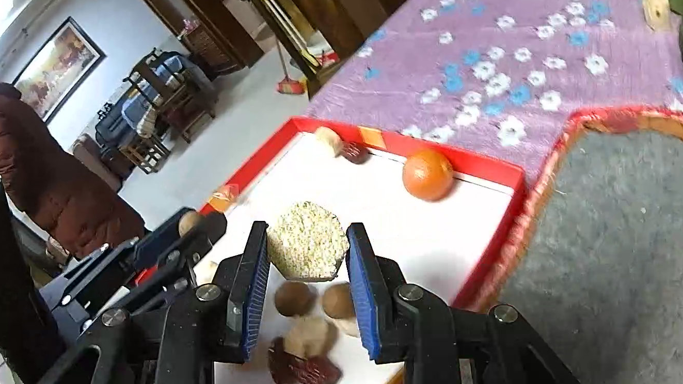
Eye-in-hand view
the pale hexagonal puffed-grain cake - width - 3 cm
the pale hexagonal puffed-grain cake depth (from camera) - 11 cm
